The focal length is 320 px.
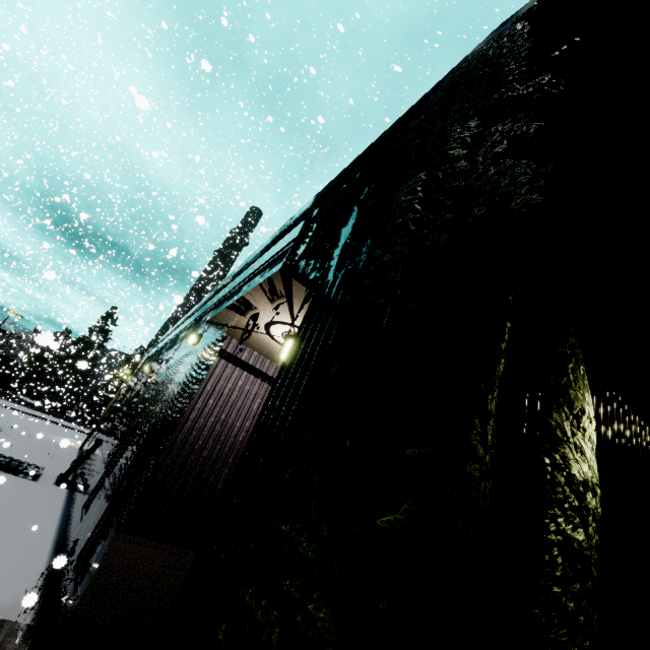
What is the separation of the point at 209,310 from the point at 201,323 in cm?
62

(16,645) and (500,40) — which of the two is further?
(16,645)

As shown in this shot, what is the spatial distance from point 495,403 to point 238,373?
17.6 feet

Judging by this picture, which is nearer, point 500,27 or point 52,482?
point 500,27

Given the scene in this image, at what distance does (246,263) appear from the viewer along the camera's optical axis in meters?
8.93

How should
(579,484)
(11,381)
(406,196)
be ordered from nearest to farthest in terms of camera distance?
(579,484) < (406,196) < (11,381)

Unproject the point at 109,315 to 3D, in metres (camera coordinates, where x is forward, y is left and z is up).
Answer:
(59.12, 39.26, 1.76)

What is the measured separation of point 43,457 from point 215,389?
1715cm

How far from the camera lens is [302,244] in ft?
18.5

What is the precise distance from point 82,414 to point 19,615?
5419 cm

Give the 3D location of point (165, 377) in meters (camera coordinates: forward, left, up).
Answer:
(10.01, 4.93, -1.61)

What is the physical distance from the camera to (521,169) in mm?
1722

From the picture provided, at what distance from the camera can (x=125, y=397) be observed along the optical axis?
58.9ft

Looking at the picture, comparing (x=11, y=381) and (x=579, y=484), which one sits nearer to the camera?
(x=579, y=484)

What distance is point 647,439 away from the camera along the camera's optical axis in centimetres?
360

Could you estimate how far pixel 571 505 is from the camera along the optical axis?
6.06 ft

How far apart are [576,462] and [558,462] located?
0.20 meters

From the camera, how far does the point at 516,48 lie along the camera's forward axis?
2.62 m

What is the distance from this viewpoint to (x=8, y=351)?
5353 centimetres

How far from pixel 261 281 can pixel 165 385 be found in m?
6.63

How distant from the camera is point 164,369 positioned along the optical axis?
11.4 meters

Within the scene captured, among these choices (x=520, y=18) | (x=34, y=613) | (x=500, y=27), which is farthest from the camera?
(x=34, y=613)

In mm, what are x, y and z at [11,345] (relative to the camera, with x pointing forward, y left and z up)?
(53156, 51246, -3405)
